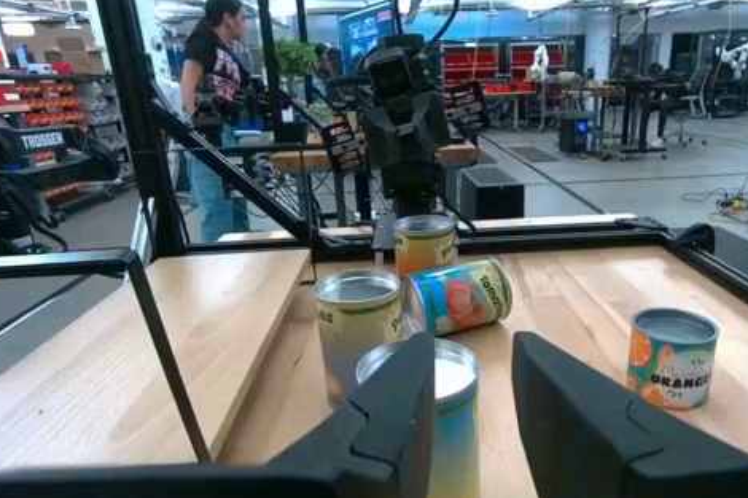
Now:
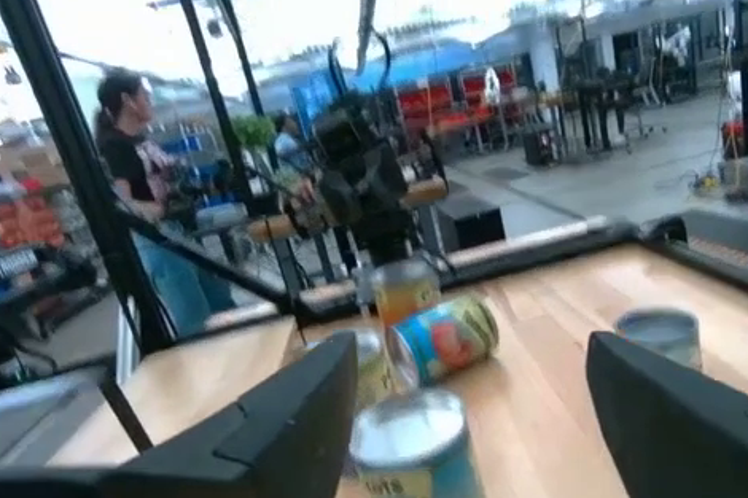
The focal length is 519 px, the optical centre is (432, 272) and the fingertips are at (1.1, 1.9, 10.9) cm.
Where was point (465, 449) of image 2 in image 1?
[470, 404]
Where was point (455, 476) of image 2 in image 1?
[456, 428]
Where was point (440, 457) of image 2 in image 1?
[445, 406]
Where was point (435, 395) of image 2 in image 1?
[448, 347]
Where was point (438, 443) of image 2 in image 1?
[447, 393]
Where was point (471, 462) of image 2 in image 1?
[473, 418]
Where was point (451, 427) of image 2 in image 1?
[461, 380]
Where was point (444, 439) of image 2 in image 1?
[453, 391]
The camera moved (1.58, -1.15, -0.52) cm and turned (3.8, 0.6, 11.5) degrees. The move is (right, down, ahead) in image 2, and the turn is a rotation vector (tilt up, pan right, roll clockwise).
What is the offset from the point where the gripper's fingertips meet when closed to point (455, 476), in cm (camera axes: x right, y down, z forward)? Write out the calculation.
In image 1: (456, 428)
Lens distortion: small
With the camera's turn undone = (456, 428) rotated by (-3.8, -0.6, -11.5) degrees = (486, 458)
Shift in x = 486 - 455 = 31 px
Pixels from centre = 486 - 432 = 54 px
Depth = (focal length · move right - pixels from centre · move ahead) / shift = (519 · 1.58 - 54 · (-0.52)) / 31 = (820.02 - (-28.08)) / 31 = 848.1 / 31 = 27.4 cm
Right of the camera = (x - centre x) · depth / focal length = (455 - 432) · 27.4 / 519 = 1.2 cm
Down from the camera = (y - centre y) · depth / focal length = (476 - 272) · 27.4 / 519 = 10.8 cm
Offset = (right, down, depth) - fingertips = (1.2, 10.8, 27.4) - (1.1, 1.9, 10.9) = (0.1, 8.9, 16.5) cm
Between the fingers? no
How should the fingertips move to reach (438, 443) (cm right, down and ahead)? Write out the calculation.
In image 1: (447, 393)
Lens distortion: small
With the camera's turn undone = (447, 393) rotated by (-3.8, -0.6, -11.5) degrees = (470, 425)
Shift in x = 470 - 438 = 32 px
Pixels from centre = 470 - 432 = 38 px
Depth = (focal length · move right - pixels from centre · move ahead) / shift = (519 · 1.58 - 38 · (-0.52)) / 32 = (820.02 - (-19.76)) / 32 = 839.78 / 32 = 26.2 cm
Right of the camera = (x - centre x) · depth / focal length = (438 - 432) · 26.2 / 519 = 0.3 cm
Down from the camera = (y - centre y) · depth / focal length = (443 - 272) · 26.2 / 519 = 8.6 cm
Offset = (right, down, depth) - fingertips = (0.3, 8.6, 26.2) - (1.1, 1.9, 10.9) = (-0.8, 6.7, 15.3) cm
Between the fingers? no
